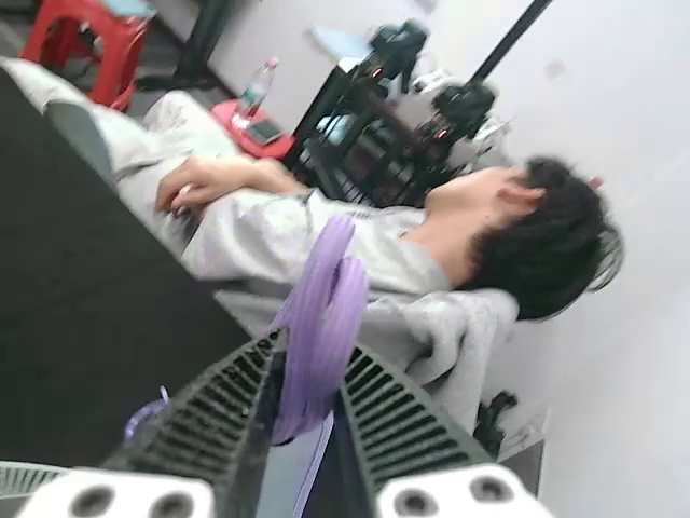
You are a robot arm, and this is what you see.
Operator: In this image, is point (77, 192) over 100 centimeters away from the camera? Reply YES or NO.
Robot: NO.
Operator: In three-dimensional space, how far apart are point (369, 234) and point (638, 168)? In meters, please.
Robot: 1.457 meters.
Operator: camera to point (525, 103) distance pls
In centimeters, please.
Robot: 187.7 centimeters.
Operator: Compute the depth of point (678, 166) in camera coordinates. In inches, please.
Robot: 62.4 inches.
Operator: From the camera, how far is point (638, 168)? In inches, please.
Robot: 65.6 inches.
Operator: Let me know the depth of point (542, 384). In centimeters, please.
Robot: 140.5 centimeters.
